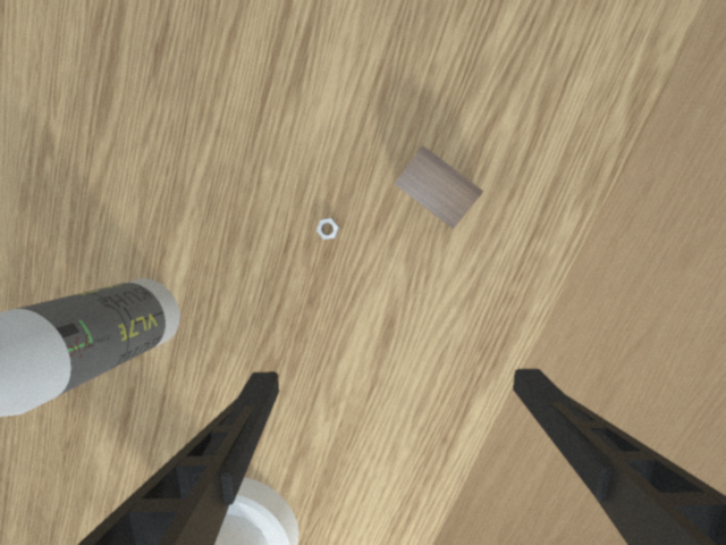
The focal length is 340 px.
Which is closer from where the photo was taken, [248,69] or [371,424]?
[248,69]

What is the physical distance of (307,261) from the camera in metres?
0.237

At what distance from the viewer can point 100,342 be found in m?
0.199

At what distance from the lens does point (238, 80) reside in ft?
0.733

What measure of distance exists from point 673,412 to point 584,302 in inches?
17.12

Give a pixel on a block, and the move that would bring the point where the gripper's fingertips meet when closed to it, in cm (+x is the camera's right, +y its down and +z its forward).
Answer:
(438, 186), offset (3.2, -8.1, 8.5)

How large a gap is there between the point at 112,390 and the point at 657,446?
1.437m

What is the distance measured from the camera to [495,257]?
0.704ft

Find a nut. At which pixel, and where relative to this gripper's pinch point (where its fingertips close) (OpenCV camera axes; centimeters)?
[323,233], offset (-3.6, -6.0, 12.2)

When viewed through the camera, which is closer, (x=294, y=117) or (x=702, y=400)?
(x=294, y=117)

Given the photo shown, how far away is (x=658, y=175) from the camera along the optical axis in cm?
92.8

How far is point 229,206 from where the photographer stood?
0.240 metres

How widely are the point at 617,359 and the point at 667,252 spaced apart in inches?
13.38

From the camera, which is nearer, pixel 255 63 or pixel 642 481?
pixel 642 481

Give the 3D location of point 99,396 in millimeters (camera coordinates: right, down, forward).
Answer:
(-228, 108, 293)

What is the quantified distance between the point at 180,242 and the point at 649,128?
46.49 inches

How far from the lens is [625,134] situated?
0.624 ft

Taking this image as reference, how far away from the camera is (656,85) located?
0.603ft

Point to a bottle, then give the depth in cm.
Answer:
(78, 340), 18.8 cm

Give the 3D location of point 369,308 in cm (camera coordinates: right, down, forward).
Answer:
(0.4, 2.5, 23.5)
